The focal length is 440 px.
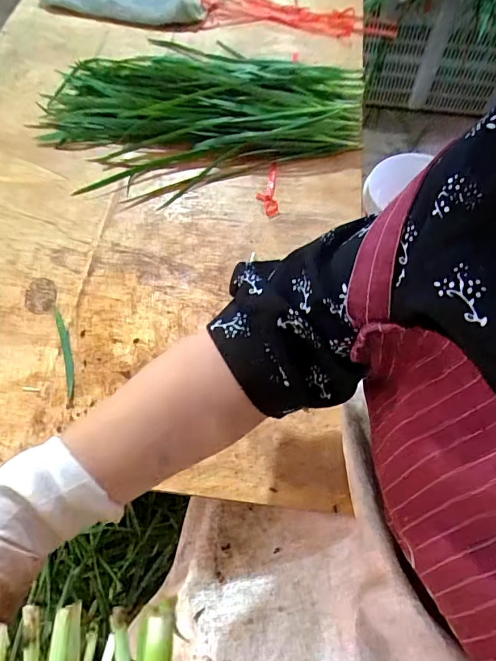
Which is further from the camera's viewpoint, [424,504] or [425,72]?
[425,72]

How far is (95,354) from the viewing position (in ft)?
1.502

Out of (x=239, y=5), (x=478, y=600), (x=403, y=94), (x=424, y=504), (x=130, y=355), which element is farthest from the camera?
(x=403, y=94)

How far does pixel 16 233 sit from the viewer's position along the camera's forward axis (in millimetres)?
542

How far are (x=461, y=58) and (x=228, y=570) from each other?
1502mm

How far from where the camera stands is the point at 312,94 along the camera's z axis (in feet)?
1.906

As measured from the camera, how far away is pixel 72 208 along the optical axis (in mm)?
557

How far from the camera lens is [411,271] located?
0.741 feet

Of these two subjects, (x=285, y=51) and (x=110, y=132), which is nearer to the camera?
(x=110, y=132)

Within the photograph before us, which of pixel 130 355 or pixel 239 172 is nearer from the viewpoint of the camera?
pixel 130 355

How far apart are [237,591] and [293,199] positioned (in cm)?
43.9

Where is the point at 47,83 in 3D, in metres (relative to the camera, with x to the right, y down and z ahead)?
(-0.307, -0.380, 0.678)

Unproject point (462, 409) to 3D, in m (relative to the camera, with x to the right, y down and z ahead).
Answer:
(0.111, 0.041, 0.229)

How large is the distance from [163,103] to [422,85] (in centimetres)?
123.0

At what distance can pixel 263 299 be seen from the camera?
11.23 inches

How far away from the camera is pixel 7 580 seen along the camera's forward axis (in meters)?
0.224

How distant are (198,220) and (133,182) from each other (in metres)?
0.111

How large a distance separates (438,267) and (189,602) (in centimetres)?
36.2

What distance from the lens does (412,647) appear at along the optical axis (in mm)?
303

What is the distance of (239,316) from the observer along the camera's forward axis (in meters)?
0.295

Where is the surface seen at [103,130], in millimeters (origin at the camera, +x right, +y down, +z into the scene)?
(-200, -276, 610)

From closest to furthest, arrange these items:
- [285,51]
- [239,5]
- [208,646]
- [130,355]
1. [208,646]
2. [130,355]
3. [285,51]
4. [239,5]

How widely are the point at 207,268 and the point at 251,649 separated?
14.49 inches
